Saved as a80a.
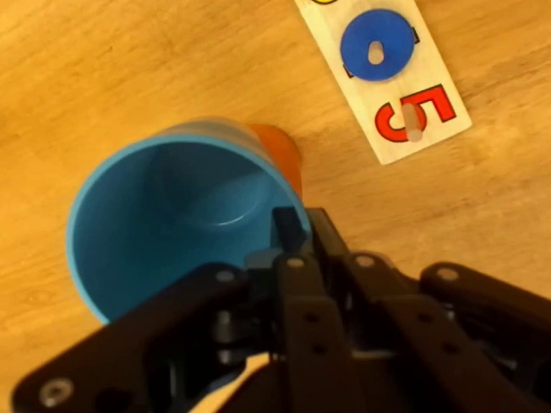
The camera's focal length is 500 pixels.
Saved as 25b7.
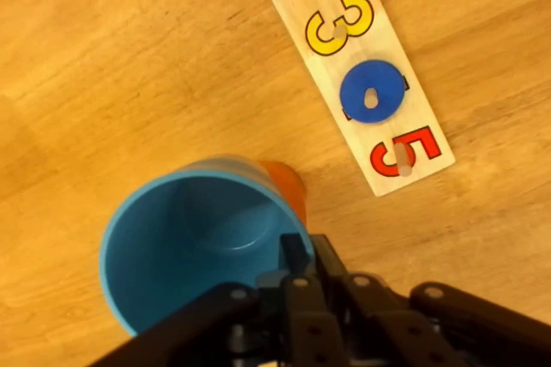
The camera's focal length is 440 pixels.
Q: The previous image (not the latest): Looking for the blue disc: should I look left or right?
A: right
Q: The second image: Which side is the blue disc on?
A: right
